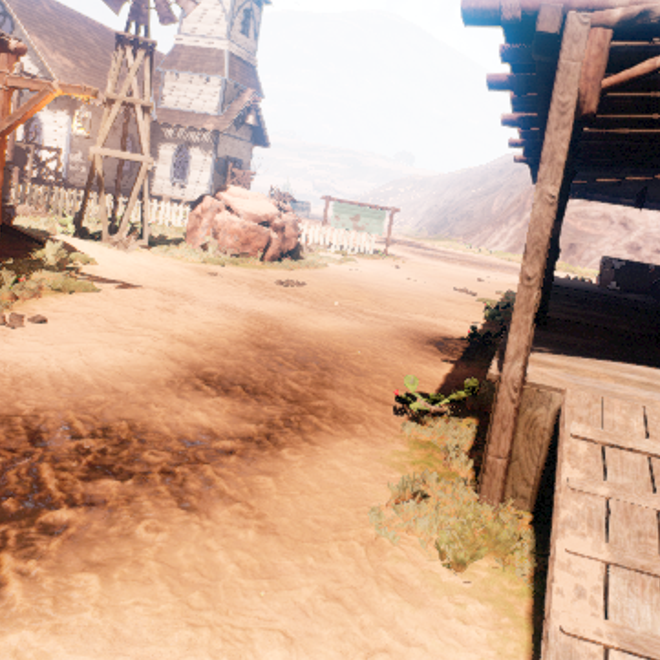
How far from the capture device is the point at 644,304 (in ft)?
39.1

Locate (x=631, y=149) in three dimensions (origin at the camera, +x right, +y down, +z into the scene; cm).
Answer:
(494, -296, 869)

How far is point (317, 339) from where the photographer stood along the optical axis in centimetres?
889

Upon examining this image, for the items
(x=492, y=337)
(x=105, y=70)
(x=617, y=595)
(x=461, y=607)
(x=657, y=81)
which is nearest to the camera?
(x=617, y=595)

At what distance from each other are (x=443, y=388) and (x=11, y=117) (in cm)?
724

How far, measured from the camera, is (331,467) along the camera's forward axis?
4730 millimetres

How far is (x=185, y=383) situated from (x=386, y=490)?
2.70m

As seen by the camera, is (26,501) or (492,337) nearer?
(26,501)

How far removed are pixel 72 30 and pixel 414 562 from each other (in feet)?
118

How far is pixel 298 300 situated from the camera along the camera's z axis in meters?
11.9

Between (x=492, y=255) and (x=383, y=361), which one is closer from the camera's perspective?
(x=383, y=361)

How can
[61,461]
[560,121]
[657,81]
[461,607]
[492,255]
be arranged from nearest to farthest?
[461,607]
[560,121]
[61,461]
[657,81]
[492,255]

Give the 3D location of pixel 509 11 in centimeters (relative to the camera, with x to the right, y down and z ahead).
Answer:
(126, -224, 375)

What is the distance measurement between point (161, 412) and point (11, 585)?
232cm

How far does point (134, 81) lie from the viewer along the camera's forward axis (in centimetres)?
1505

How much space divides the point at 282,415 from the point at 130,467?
155 cm

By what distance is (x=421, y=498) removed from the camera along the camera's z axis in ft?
14.2

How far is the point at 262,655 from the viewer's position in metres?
2.83

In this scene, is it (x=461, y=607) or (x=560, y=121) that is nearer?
(x=461, y=607)

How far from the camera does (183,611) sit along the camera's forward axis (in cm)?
305

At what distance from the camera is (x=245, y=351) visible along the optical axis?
767cm

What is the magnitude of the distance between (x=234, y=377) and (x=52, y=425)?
6.71 feet

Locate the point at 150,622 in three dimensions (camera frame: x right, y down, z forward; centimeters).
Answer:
(-78, 130, 298)
